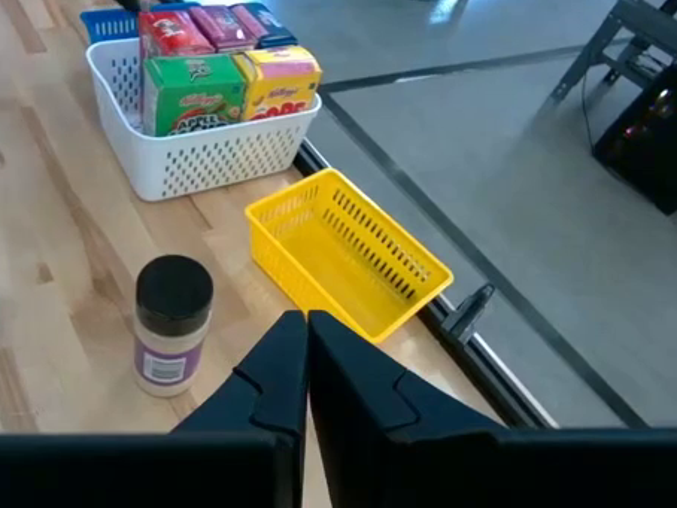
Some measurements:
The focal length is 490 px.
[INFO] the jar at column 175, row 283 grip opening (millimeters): 42
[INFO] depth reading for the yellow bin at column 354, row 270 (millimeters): 455
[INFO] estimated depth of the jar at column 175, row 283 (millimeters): 281
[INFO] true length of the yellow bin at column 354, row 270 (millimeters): 160
